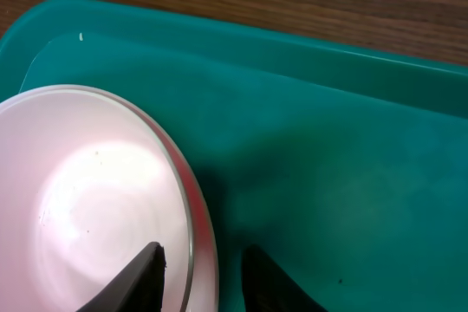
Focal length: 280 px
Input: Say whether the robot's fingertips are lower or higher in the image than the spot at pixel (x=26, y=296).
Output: Higher
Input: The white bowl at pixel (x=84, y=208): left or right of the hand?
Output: Left
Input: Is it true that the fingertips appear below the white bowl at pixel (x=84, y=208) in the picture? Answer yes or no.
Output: Yes
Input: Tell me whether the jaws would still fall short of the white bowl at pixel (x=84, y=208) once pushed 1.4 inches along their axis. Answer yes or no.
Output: Yes
